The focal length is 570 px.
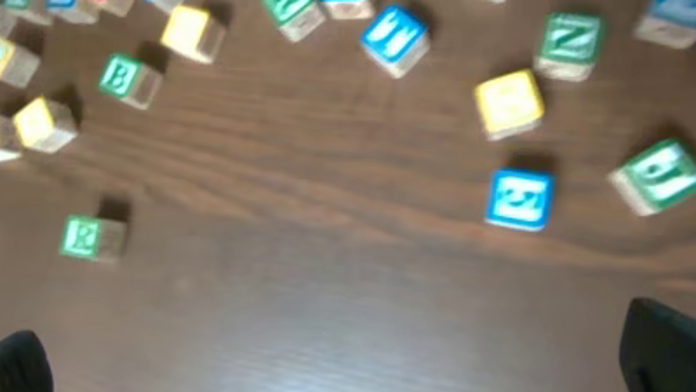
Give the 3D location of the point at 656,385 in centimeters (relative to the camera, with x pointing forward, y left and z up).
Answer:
(9.1, -4.7, -2.9)

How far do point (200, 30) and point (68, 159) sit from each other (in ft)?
0.526

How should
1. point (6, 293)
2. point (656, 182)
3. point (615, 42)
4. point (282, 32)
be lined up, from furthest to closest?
point (6, 293)
point (282, 32)
point (615, 42)
point (656, 182)

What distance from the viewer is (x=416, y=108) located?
383 millimetres

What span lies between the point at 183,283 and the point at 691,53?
36.6 centimetres

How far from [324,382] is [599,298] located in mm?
177

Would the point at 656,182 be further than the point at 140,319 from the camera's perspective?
No

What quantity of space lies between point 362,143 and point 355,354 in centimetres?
13.9

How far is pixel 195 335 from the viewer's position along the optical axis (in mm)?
403

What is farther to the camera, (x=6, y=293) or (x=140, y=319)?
(x=6, y=293)

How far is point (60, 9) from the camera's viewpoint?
1.424ft

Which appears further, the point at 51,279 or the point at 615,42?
the point at 51,279

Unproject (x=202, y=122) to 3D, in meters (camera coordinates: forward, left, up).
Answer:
(0.422, 0.111, 0.056)

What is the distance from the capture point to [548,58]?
1.103ft

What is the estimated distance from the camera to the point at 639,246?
13.46 inches

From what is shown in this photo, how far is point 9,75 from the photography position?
448mm

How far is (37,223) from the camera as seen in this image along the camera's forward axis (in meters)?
0.449

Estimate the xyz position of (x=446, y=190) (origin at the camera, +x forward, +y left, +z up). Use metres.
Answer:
(0.372, -0.063, 0.004)

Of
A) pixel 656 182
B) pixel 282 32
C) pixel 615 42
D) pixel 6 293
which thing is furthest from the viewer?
pixel 6 293

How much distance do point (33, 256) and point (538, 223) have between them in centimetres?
38.2

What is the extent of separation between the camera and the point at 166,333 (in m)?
0.409

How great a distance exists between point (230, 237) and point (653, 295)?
0.884 feet

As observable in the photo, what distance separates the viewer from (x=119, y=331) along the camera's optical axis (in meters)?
0.419
